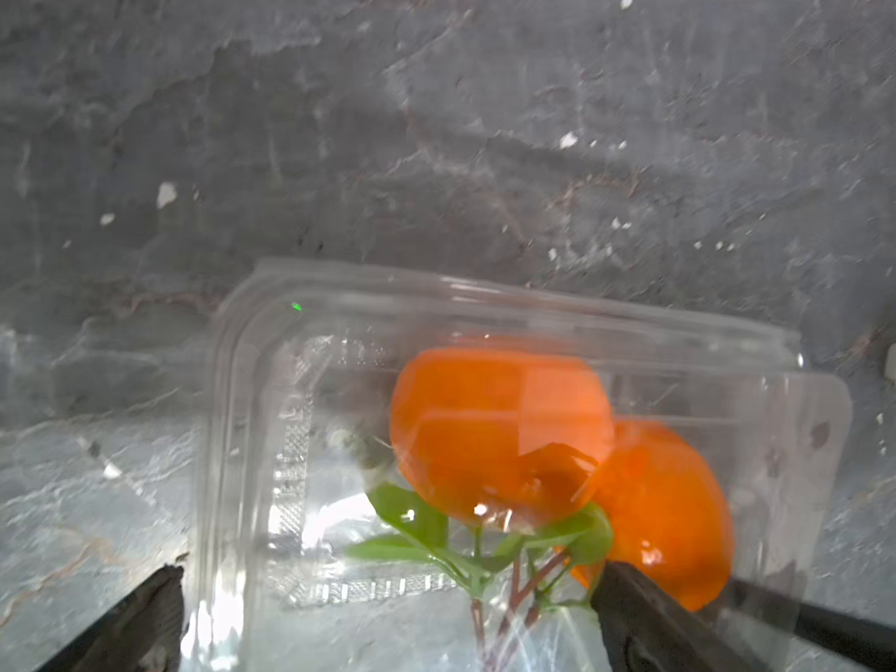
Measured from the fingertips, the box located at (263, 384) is 72 millimeters away.
